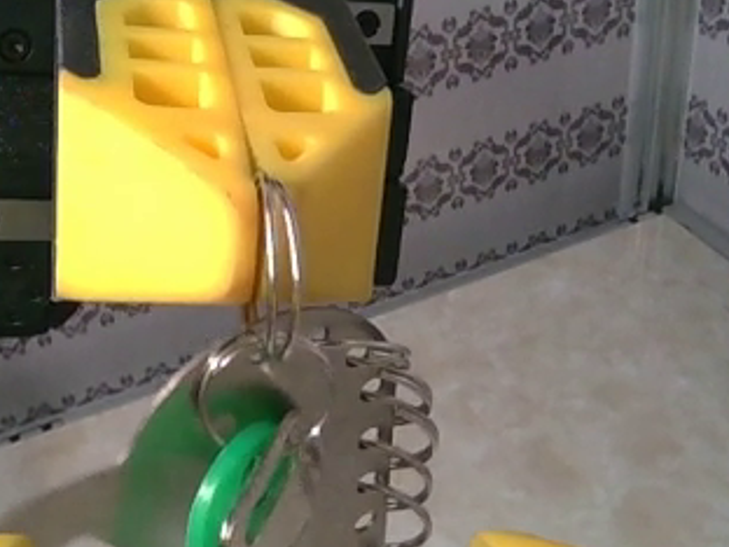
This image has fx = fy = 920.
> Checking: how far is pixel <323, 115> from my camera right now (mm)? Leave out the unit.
134
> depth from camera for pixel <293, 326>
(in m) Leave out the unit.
0.123
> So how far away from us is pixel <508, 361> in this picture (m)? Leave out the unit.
0.811
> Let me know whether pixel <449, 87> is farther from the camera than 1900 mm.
nope
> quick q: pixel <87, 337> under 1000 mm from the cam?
yep
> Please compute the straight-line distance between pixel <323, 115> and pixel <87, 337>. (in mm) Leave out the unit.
750
